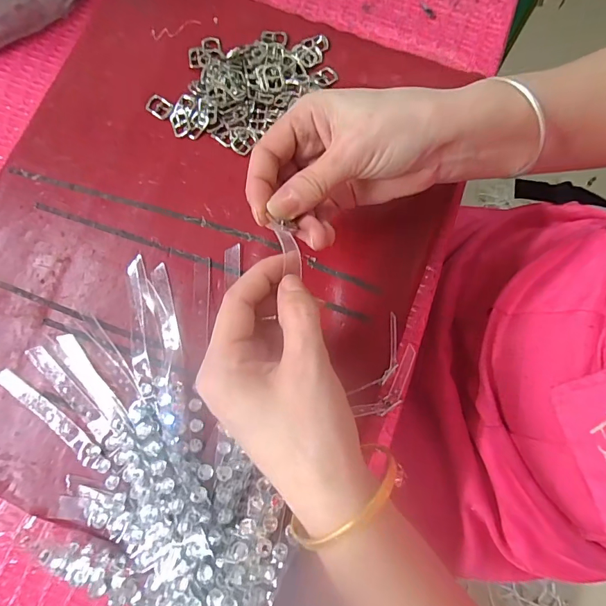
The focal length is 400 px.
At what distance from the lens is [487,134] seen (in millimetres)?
206

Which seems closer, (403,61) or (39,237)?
(39,237)

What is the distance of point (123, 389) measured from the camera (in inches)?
10.16

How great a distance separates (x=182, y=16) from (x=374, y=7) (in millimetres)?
157

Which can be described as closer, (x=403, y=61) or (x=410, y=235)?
(x=410, y=235)

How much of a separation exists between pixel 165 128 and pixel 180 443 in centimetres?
22.2

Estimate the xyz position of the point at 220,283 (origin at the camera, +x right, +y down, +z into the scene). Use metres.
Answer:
(-0.056, -0.013, 0.272)

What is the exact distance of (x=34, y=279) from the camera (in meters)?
0.275

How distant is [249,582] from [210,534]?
0.102ft

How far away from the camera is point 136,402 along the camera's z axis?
0.833 ft

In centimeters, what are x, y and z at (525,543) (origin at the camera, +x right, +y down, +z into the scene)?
(20.6, 22.3, 37.0)

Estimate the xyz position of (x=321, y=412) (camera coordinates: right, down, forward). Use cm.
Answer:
(0.7, 4.2, 15.4)

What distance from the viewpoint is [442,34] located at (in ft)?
1.075

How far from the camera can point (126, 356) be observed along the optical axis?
0.265 metres

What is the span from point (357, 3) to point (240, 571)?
41.6 centimetres

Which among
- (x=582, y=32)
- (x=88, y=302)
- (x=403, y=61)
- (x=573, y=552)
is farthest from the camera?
(x=582, y=32)

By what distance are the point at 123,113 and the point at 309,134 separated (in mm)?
173

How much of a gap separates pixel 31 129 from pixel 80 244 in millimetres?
102

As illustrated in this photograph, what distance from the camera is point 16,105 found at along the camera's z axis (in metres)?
0.325

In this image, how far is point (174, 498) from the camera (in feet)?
0.727

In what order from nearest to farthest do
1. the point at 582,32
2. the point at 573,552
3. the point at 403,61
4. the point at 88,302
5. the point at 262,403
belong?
the point at 262,403, the point at 88,302, the point at 403,61, the point at 573,552, the point at 582,32

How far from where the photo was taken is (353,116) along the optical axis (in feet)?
0.634

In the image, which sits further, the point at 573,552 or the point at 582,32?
the point at 582,32
